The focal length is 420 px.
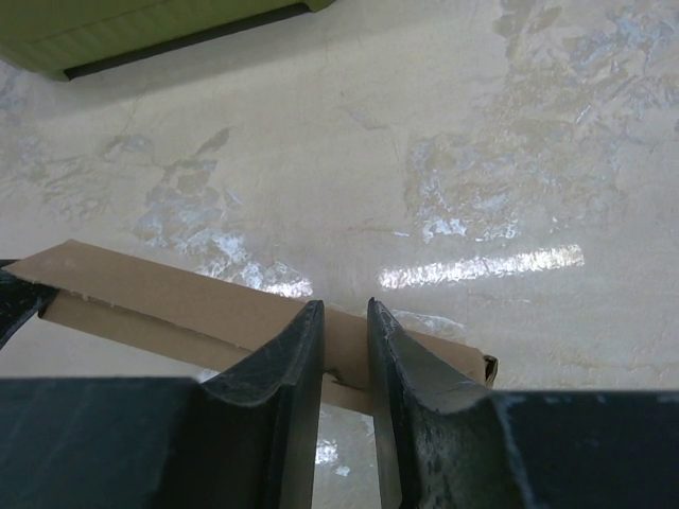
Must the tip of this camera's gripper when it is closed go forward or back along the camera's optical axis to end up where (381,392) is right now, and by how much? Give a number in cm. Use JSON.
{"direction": "back", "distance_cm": 4.8}

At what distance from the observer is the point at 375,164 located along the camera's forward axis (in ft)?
1.016

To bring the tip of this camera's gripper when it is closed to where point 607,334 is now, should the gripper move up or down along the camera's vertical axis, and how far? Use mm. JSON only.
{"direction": "down", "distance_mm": 28}

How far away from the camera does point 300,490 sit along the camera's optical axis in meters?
0.093

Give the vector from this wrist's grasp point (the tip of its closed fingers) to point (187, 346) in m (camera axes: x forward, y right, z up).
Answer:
(0.023, -0.065, -0.018)

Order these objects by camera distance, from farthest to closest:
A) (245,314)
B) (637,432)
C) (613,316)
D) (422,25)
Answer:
(422,25), (613,316), (245,314), (637,432)

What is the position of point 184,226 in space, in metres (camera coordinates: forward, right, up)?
(0.334, -0.132, 0.028)

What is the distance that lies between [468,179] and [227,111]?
0.665 feet

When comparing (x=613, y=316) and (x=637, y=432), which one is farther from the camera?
(x=613, y=316)

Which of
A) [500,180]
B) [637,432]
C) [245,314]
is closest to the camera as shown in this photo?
[637,432]

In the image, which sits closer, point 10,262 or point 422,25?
point 10,262

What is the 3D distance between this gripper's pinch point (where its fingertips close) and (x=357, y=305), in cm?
14.6

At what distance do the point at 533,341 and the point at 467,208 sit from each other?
0.098 m

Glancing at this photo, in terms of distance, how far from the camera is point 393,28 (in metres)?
0.326

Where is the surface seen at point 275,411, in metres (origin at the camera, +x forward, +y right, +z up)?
(0.062, -0.011, -0.023)

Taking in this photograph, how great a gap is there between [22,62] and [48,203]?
0.386 feet

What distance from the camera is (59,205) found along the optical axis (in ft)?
1.193

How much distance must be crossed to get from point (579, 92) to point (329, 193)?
0.190 meters

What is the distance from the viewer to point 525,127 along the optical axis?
0.956 feet

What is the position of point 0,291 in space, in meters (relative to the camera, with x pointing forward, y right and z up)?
(0.171, -0.144, -0.012)

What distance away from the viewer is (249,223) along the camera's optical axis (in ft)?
1.058

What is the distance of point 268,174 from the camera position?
326 millimetres

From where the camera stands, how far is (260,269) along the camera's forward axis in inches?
12.36

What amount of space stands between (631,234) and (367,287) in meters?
0.175

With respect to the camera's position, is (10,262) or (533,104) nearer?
(10,262)

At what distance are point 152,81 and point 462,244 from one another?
0.994ft

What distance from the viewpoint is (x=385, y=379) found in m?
0.091
